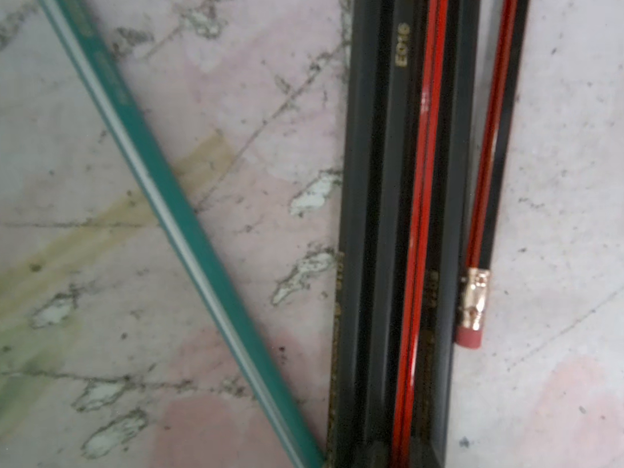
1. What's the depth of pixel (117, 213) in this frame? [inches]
3.9
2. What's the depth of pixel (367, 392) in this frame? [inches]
3.7
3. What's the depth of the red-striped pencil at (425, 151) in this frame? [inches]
3.6
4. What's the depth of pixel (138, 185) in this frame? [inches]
3.9
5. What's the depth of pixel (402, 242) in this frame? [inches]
3.7
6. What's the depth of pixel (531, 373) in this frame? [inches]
3.8
